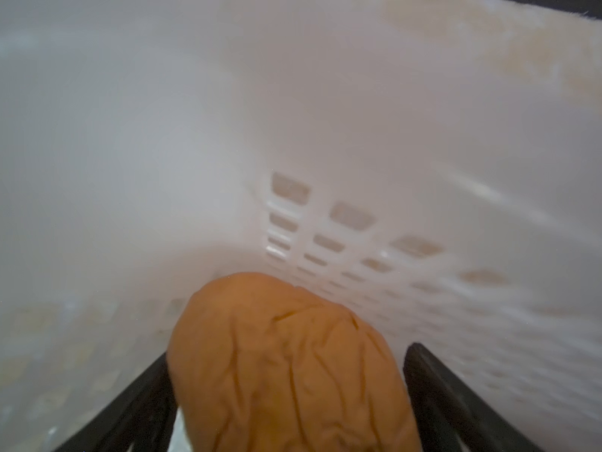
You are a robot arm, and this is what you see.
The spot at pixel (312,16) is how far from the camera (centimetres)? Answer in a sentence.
The camera sees the spot at pixel (312,16) at a depth of 14.7 centimetres.
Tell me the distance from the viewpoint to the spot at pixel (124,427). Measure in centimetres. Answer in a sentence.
In this image, the depth of the spot at pixel (124,427) is roughly 6.5 centimetres.
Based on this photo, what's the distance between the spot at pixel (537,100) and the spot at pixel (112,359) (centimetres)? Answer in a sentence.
The distance from the spot at pixel (537,100) to the spot at pixel (112,359) is 26.0 centimetres.
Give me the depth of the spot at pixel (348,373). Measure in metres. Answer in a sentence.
The depth of the spot at pixel (348,373) is 0.068 metres.
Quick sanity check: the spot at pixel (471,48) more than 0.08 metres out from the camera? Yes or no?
Yes
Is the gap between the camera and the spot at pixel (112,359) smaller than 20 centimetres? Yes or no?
Yes
